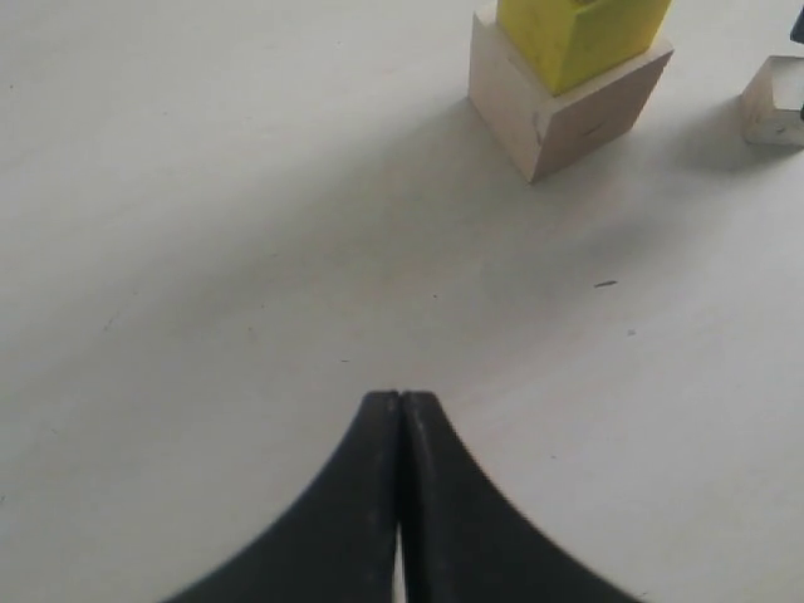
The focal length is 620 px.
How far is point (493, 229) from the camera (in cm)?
39.1
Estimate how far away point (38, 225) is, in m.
0.412
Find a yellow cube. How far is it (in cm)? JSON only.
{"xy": [578, 33], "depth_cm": 28.7}
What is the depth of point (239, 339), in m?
0.376
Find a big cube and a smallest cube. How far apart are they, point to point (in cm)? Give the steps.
Big cube: at (565, 106), depth ~ 32.7 cm
Smallest cube: at (773, 101), depth ~ 36.8 cm
Offset across the image ~ 13.3 cm
Depth offset = 36.8 - 32.7 = 4.1 cm
Total distance = sqrt(offset across the image**2 + depth offset**2) = sqrt(13.3**2 + 4.1**2) = 13.9 cm
